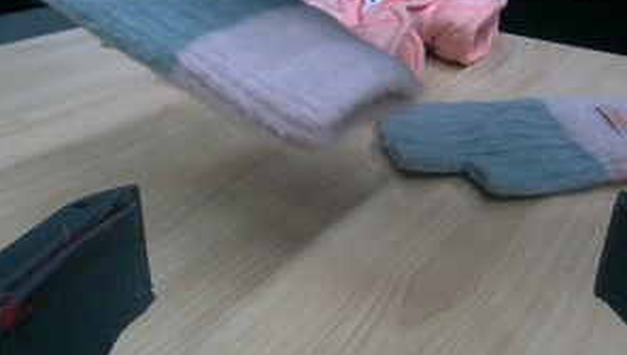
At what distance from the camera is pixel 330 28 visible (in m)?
0.174

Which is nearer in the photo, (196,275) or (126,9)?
(126,9)

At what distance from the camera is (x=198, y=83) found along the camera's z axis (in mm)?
143

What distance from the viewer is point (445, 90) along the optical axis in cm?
33.8

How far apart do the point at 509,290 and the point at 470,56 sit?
25.3 cm

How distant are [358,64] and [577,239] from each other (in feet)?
0.406

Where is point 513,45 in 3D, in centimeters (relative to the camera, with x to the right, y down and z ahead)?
(18.5, -12.2, 42.2)

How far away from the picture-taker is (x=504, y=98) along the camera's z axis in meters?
0.324

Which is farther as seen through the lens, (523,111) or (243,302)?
(523,111)

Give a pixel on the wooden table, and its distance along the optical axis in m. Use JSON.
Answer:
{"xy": [304, 285], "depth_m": 0.178}

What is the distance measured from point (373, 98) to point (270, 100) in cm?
4.0

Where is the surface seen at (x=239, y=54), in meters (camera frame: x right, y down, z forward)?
(-0.024, -0.039, 0.149)

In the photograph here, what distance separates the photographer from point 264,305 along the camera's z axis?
17.0cm

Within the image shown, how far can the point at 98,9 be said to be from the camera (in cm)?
15.0

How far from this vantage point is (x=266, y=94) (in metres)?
0.142

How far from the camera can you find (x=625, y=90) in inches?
12.99

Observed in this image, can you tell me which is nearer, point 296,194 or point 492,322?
point 492,322

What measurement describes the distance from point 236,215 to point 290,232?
28 millimetres
